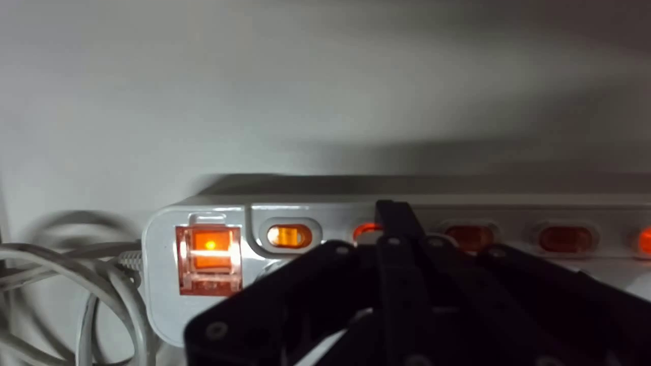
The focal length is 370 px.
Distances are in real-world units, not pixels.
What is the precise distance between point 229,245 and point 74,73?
13.6cm

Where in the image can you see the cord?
(83, 280)

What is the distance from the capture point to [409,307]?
8.8 cm

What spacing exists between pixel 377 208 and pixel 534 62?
11.0 centimetres

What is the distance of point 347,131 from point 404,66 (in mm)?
44

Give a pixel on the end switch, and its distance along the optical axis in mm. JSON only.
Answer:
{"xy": [290, 236], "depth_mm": 172}

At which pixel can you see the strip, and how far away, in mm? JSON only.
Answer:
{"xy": [160, 295], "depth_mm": 183}

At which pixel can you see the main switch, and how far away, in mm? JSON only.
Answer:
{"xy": [210, 254], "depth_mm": 176}

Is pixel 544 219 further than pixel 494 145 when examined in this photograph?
No

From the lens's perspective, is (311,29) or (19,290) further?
(19,290)

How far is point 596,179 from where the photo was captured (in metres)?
0.19

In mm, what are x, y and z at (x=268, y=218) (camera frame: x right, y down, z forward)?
(-28, 15, 173)

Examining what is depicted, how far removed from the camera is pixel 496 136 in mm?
191

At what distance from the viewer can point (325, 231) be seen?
17.2cm

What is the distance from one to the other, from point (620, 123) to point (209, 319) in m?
0.21

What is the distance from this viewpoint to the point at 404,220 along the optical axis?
0.15 metres

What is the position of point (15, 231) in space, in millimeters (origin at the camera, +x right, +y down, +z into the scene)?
(-188, 28, 224)

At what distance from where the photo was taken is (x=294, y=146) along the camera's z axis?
0.660 feet

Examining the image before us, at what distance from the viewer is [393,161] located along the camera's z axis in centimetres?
19.7

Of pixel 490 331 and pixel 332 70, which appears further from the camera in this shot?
pixel 332 70

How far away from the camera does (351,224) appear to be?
170mm
